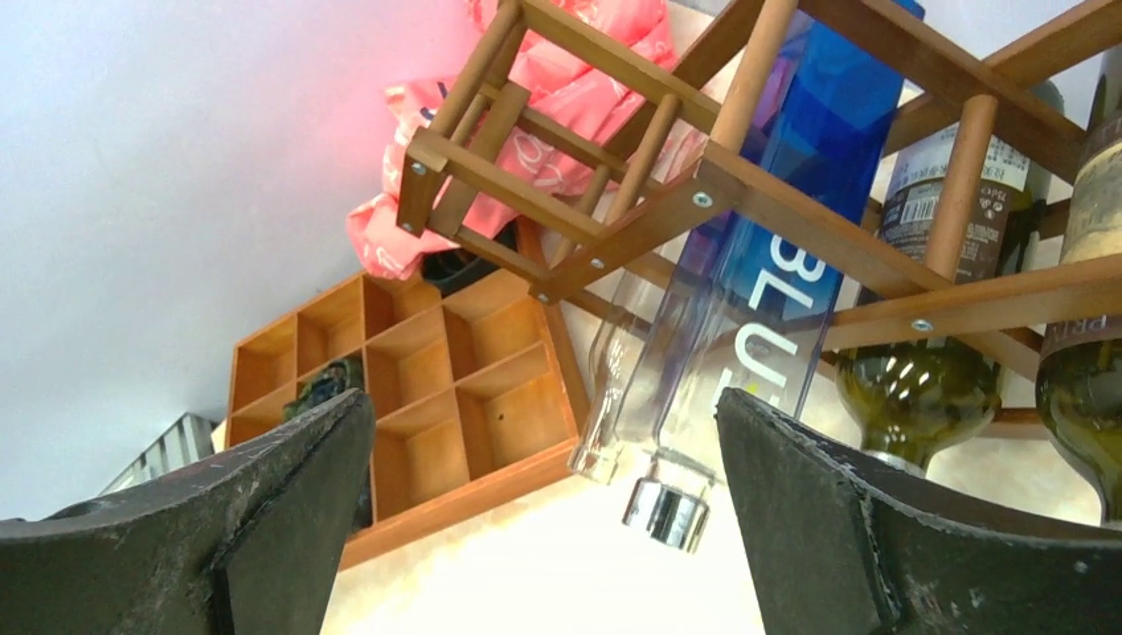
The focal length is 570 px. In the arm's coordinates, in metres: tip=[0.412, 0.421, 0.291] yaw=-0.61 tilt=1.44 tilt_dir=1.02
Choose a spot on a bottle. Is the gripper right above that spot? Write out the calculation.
Bottle: pixel (917, 386)
Where the gripper would land: (659, 502)
Offset right in the picture ~ 0.116 m
Offset up in the picture ~ 0.053 m
Picture right, in the arm's axes = (cos(yaw), sin(yaw)) = (cos(-0.61), sin(-0.61)) = (0.820, -0.573)
Picture up, in the arm's axes = (-sin(yaw), cos(yaw)) = (0.573, 0.820)
Move = offset right * picture right + offset up * picture up = 0.116 * (0.820, -0.573) + 0.053 * (0.573, 0.820) = (0.125, -0.023) m
Goal = tip + move = (0.412, 0.421) + (0.125, -0.023) = (0.537, 0.398) m
Length of the move = sqrt(0.125**2 + (-0.023)**2) = 0.127 m
Lined up (within 0.02 m)? 0.127 >= 0.02, so no
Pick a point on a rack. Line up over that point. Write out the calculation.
Rack: pixel (469, 364)
Where the gripper would land: (659, 502)
Offset right in the picture ~ -0.182 m
Offset up in the picture ~ 0.163 m
Picture right, in the arm's axes = (cos(yaw), sin(yaw)) = (cos(-0.61), sin(-0.61)) = (0.820, -0.573)
Picture up, in the arm's axes = (-sin(yaw), cos(yaw)) = (0.573, 0.820)
Move = offset right * picture right + offset up * picture up = -0.182 * (0.820, -0.573) + 0.163 * (0.573, 0.820) = (-0.056, 0.238) m
Goal = tip + move = (0.412, 0.421) + (-0.056, 0.238) = (0.356, 0.659) m
Length of the move = sqrt((-0.056)**2 + 0.238**2) = 0.244 m
Already lined up (within 0.02 m)? 0.244 >= 0.02, so no
